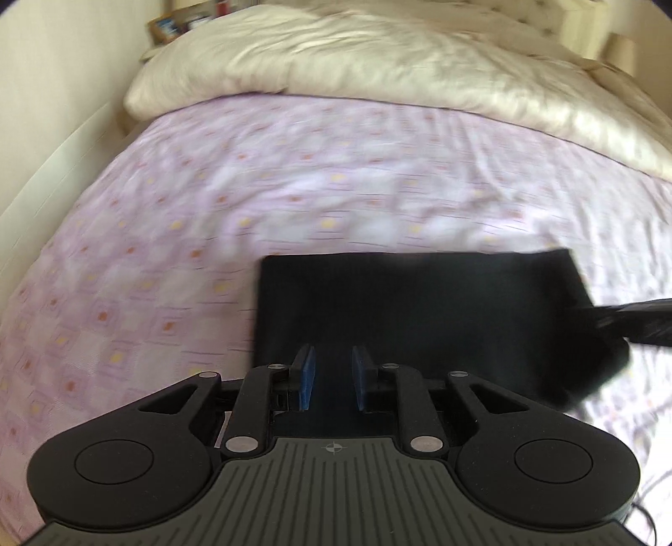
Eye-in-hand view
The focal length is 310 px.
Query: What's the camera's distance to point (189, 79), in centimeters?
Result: Maybe 45.7 cm.
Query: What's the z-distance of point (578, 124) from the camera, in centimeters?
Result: About 43.7 cm from the camera.
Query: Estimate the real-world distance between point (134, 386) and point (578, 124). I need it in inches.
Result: They're about 32.5 in apart.
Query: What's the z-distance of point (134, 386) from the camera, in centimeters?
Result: Around 21.0 cm.
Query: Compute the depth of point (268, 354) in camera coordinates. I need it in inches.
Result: Maybe 8.4 in.
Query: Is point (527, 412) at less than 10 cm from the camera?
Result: Yes.
